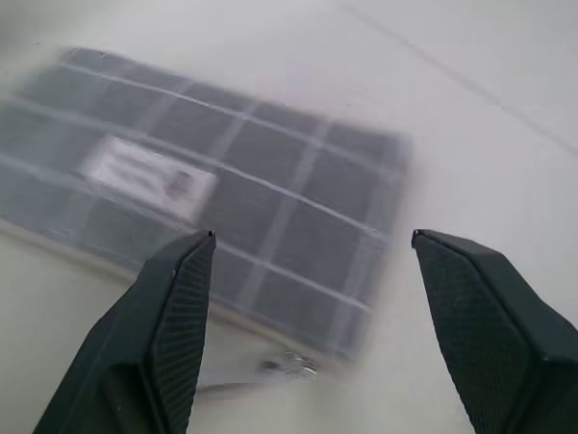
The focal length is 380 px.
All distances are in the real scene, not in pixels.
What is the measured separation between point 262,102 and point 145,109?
65mm

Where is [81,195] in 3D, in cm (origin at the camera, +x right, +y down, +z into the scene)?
(-9.7, -1.0, 17.4)

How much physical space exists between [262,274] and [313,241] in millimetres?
29

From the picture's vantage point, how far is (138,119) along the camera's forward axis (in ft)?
0.654

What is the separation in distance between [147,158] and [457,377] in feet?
0.530

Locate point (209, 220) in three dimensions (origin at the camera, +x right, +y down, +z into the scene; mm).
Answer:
(-37, 2, 174)

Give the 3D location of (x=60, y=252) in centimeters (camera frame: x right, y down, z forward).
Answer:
(-10.3, 1.6, 16.7)

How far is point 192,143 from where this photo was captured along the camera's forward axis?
0.638 feet

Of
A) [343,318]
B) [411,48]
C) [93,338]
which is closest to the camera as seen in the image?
[93,338]

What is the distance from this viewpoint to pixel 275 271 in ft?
0.550

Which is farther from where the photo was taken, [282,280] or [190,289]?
[282,280]

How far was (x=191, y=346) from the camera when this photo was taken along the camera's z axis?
0.251 ft

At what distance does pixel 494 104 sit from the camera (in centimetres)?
26.5

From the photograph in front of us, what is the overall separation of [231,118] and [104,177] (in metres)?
0.073

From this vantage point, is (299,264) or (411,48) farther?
(411,48)

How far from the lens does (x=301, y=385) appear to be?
15.1 centimetres

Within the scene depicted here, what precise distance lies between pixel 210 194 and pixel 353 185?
0.238 ft

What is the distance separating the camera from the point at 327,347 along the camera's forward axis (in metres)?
0.157

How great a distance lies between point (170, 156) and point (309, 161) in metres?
0.071

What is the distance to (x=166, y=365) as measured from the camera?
0.063 m

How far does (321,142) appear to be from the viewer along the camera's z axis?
0.208 m

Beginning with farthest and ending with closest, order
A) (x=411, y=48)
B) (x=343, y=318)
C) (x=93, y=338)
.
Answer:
(x=411, y=48)
(x=343, y=318)
(x=93, y=338)
